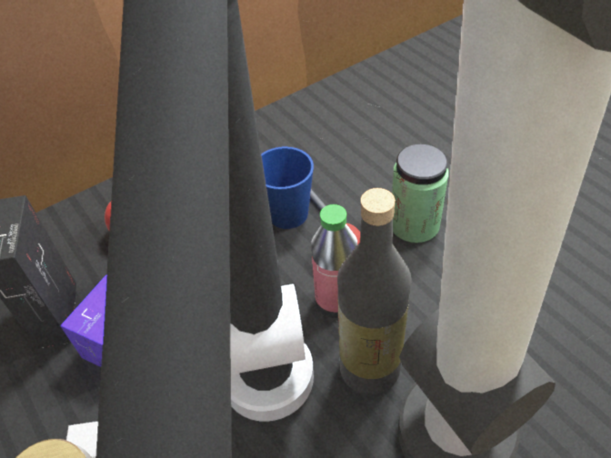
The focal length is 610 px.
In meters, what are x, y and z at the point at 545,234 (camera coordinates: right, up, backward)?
(0.143, -0.004, -0.356)

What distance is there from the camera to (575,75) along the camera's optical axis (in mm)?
265

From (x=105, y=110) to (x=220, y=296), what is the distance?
78.6 centimetres

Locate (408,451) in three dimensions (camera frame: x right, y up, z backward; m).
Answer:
(0.113, -0.242, -0.658)

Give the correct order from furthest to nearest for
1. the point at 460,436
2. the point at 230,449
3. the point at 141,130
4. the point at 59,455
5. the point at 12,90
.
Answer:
the point at 12,90
the point at 59,455
the point at 460,436
the point at 141,130
the point at 230,449

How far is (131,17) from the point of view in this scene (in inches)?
14.45

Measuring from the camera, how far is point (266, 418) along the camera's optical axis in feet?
2.340

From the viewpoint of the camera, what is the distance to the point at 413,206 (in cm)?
82.7

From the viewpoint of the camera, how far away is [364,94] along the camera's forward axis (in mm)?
1131

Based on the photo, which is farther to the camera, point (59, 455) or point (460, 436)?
point (59, 455)

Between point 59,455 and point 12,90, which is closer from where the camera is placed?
point 59,455

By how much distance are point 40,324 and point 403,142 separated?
621mm

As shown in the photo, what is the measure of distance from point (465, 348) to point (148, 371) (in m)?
0.278

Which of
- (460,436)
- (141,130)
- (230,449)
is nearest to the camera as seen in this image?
(230,449)

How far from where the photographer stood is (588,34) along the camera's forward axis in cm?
21.5

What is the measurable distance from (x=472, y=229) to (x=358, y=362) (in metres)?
0.350

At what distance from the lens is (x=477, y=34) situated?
0.276 meters

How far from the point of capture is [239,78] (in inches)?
18.60

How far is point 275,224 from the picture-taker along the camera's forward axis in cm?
92.1

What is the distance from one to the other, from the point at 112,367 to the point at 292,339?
34.8 cm

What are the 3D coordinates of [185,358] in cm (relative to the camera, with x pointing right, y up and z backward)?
(-5.7, -6.2, -29.6)

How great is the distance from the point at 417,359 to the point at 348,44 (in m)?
0.846
